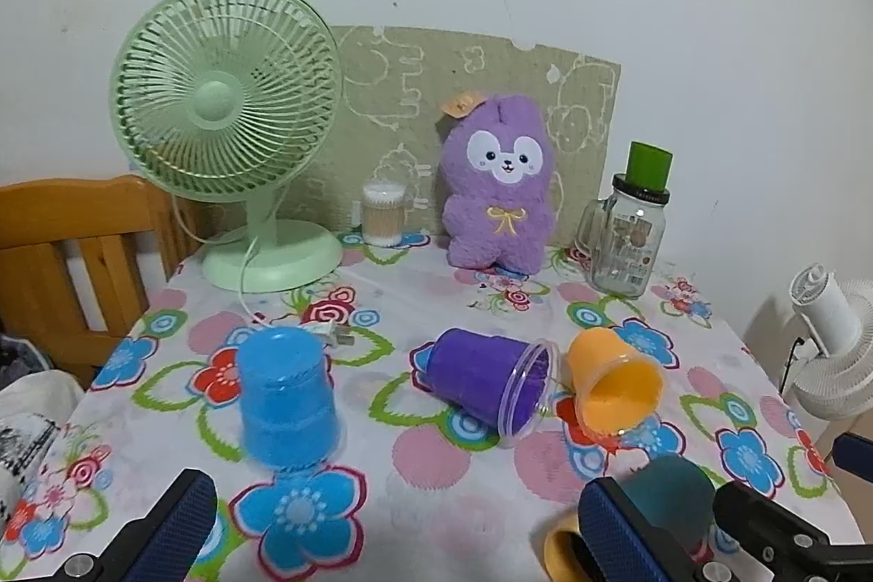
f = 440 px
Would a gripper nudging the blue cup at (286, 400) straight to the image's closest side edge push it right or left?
left
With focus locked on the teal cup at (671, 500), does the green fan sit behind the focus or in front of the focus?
behind the focus
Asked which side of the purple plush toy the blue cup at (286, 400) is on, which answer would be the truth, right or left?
left
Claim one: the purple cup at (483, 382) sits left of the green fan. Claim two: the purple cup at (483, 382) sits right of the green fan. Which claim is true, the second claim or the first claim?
the second claim
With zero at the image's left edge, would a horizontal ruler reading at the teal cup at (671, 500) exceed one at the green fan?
yes
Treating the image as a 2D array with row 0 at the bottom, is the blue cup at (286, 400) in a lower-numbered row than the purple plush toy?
yes
